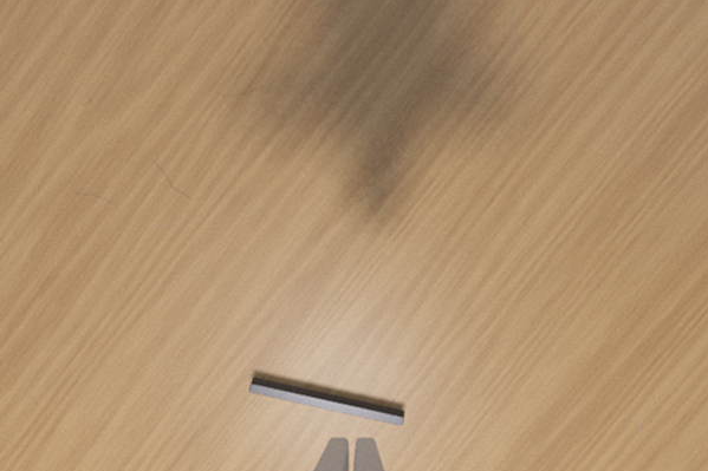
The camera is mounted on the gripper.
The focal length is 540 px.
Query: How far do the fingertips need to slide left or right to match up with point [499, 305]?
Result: 2.7 inches to the right
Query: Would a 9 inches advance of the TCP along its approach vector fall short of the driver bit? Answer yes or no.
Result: no
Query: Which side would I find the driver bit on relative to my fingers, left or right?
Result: left
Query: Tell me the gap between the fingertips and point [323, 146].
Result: 5.5 inches
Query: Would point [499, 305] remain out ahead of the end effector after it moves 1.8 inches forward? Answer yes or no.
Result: yes
